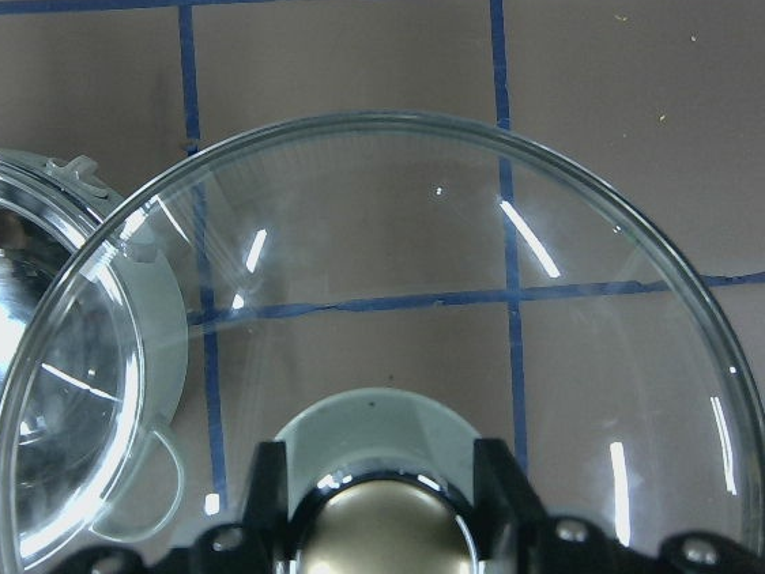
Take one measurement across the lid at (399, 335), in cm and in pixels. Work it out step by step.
Real span ~ 23.2 cm
Endpoints: (21, 347), (727, 326)
Span in the image = sqrt((727 - 21)**2 + (347 - 326)**2) = 706 px
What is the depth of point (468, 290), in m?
0.48
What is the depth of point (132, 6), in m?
0.46
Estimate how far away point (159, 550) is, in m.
0.43
